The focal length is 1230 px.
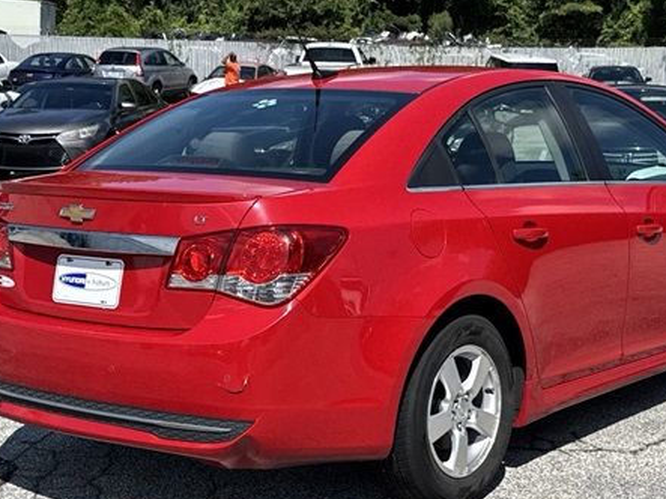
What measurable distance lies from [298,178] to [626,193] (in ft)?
5.92

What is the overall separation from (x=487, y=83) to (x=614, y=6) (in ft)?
182

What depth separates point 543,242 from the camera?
4.89 metres

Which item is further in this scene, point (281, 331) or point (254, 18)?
point (254, 18)

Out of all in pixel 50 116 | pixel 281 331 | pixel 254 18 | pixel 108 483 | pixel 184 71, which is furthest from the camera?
pixel 254 18

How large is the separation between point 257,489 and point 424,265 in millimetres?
1200

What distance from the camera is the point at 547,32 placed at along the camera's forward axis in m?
59.5

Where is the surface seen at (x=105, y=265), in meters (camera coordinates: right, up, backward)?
(-0.77, -0.05, -4.24)

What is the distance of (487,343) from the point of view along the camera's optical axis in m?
4.62

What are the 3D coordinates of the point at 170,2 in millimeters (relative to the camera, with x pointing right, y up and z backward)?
(-8011, 12212, -61588)

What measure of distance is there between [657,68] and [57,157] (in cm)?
3639

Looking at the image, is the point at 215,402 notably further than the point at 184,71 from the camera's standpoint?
No

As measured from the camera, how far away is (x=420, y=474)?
173 inches

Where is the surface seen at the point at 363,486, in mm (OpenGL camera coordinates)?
(119, -936, -4856)

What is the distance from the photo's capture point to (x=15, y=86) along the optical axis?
111 feet

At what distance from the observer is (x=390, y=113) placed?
4744 mm

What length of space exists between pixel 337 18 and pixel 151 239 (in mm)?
53534

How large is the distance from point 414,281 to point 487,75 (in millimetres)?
1297

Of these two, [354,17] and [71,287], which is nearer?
[71,287]

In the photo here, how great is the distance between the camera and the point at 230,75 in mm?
25271

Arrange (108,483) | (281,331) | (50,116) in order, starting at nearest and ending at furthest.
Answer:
(281,331) → (108,483) → (50,116)

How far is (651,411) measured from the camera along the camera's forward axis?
6000 millimetres

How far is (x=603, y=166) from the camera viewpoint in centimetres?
544
